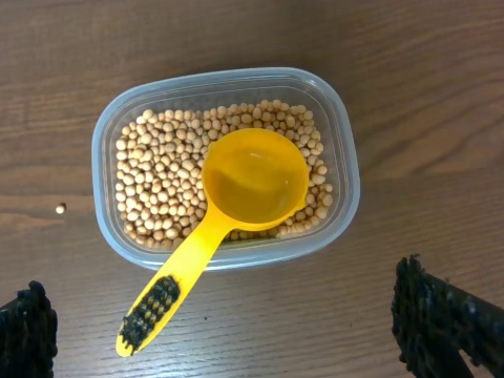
Which side of the fingers is the bowl at (205, 90) on, and how far over (millimetres)? Digits only. Use signs: + is left.
+5
Along the gripper's forward direction, how far do the fingertips have left to the bowl at (205, 90) (millimetres)? Digits only.
156
How far should the hand move laterally to line up with the yellow scoop at (255, 173) (millimetres)? Digits only. Positive means left.
-27
How much does the wrist need to advance for the fingertips to be even with the yellow scoop at (255, 173) (millimetres)? Digits only.
132
